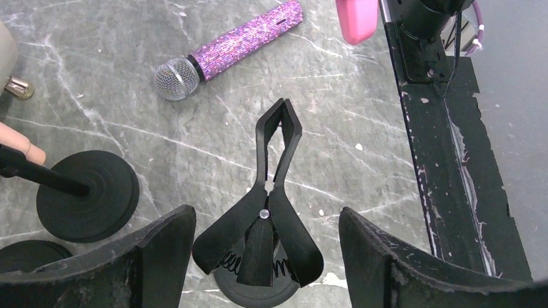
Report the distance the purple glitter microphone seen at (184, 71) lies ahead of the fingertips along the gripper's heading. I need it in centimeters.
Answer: 26.2 cm
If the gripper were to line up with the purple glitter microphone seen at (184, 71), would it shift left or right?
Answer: Left
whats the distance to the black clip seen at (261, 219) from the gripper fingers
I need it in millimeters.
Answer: 28 mm
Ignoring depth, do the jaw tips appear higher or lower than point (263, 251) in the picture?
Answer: Higher
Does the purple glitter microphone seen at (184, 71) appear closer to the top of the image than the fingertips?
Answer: Yes
